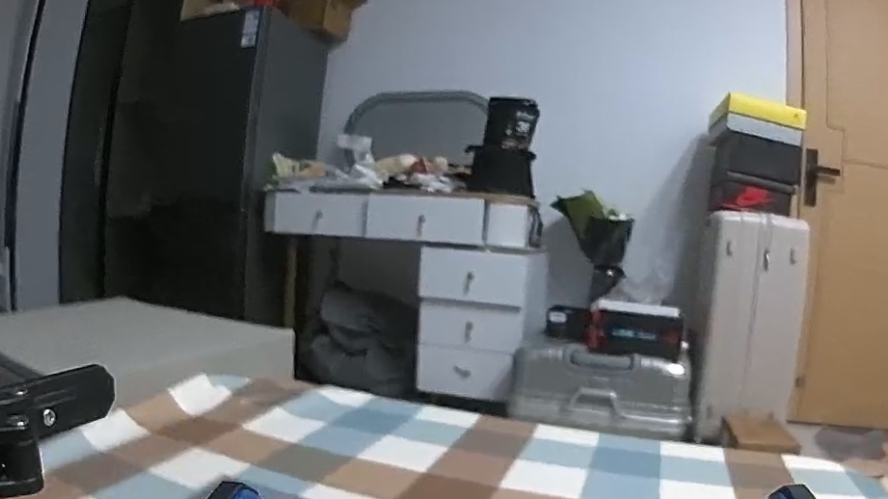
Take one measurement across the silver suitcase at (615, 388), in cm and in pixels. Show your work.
True size ≈ 45.6 cm
Edges: (514, 380), (690, 395)
Size in the image = √((690 − 514)² + (395 − 380)²) = 177 px
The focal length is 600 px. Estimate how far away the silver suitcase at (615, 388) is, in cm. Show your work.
Depth = focal length × true size / size in the image = 600 × 45.6 / 177 = 154.6 cm
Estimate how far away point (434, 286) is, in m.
1.820
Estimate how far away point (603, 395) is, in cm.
149.5
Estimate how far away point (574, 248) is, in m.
2.115
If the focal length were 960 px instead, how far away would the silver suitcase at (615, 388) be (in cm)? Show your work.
Depth = focal length × true size / size in the image = 960 × 45.6 / 177 = 247.3 cm
